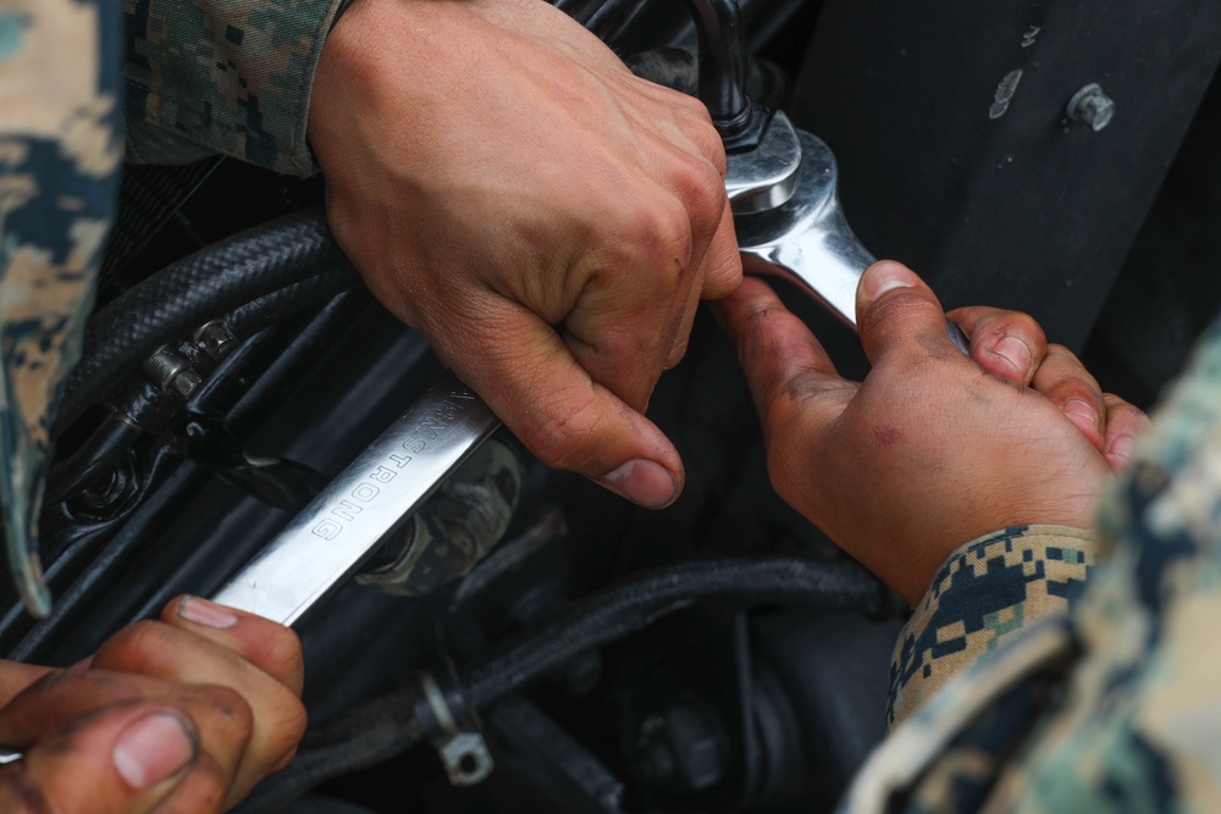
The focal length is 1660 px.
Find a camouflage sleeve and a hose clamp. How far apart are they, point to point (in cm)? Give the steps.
Camouflage sleeve: pixel (984, 604), depth ≈ 42.4 cm
Hose clamp: pixel (452, 727), depth ≈ 60.6 cm
Gap across the image ≈ 16.7 cm
Depth gap = 60.6 − 42.4 = 18.2 cm
Straight-line distance = √(gap across the image² + depth gap²) = √(16.7² + 18.2²) = 24.7 cm
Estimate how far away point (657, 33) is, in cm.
60.6
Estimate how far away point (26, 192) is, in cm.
37.1
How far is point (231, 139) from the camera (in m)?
0.480
